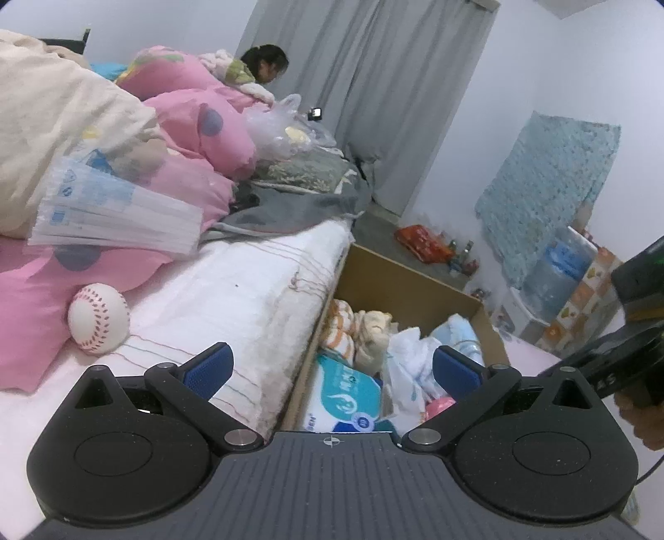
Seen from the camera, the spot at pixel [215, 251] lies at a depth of 374 mm.
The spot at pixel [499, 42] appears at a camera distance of 1759 mm.
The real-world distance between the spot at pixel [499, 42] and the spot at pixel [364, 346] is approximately 2772 mm.
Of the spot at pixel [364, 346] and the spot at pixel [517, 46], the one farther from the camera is the spot at pixel [517, 46].
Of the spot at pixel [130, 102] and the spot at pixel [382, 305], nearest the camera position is the spot at pixel [130, 102].
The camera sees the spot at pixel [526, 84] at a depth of 1839 mm.
